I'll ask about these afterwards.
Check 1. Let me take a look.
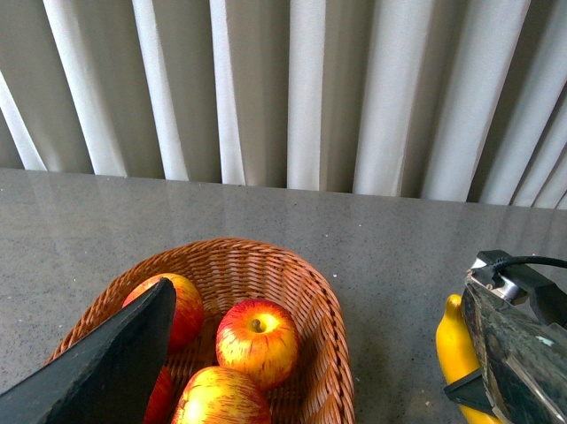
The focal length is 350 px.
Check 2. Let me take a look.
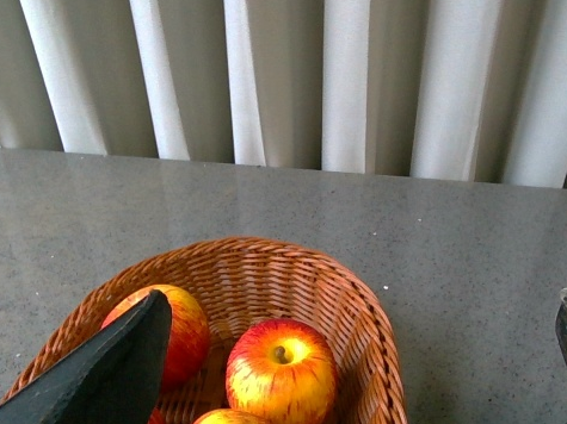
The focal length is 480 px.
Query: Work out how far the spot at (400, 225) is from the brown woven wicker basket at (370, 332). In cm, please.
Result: Estimated: 26.2 cm.
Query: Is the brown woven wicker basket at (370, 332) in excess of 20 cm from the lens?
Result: Yes
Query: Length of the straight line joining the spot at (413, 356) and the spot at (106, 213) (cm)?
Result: Estimated: 40.8 cm.
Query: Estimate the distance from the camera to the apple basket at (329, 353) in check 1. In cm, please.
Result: 28.5 cm, roughly.
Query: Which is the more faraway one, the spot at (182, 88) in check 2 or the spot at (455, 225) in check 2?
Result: The spot at (182, 88) in check 2 is the farther one.
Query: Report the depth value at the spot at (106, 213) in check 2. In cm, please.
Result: 60.7 cm or so.
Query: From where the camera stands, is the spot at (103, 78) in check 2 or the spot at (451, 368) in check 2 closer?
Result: The spot at (451, 368) in check 2, it seems.
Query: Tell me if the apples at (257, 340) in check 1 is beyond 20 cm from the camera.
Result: Yes
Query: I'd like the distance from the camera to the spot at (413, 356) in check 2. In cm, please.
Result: I'd say 39.8 cm.
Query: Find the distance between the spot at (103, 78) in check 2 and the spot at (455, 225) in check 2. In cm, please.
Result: That's roughly 52.4 cm.
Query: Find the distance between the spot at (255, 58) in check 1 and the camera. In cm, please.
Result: 55.5 cm from the camera.
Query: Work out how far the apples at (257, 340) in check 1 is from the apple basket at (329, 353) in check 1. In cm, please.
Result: My estimate is 6.0 cm.
